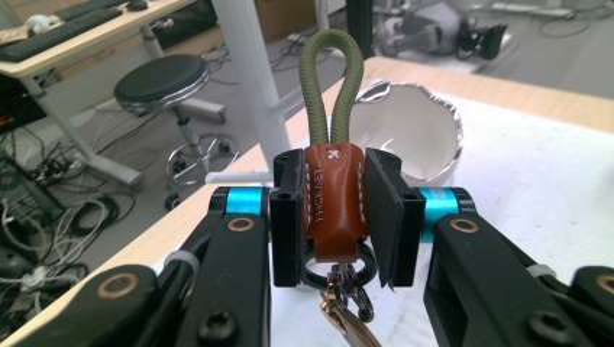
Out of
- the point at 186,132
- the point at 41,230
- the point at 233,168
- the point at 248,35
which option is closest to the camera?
the point at 248,35

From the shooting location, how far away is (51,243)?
1247 millimetres

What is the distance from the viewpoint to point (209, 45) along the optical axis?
2.494m

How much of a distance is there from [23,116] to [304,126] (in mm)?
1979

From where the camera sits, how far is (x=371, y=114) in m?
0.353

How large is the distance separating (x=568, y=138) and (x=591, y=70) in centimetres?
164.5

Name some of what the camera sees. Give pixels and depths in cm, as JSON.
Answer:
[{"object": "keychain", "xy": [330, 197], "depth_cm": 10.0}]

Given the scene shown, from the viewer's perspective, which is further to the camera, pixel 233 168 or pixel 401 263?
pixel 233 168

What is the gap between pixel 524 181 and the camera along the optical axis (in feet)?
1.165

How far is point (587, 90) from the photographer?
1.446 m

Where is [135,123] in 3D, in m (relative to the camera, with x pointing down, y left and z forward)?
(-0.296, 1.017, 1.852)

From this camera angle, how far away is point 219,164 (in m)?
1.431

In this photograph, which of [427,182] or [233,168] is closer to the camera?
[427,182]

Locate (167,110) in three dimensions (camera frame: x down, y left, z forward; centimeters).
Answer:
(-38.4, 85.1, 190.5)

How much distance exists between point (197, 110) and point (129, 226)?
76.2cm

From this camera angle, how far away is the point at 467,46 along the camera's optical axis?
1.722 meters

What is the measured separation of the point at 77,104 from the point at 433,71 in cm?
221.7

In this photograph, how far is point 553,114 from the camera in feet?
1.467
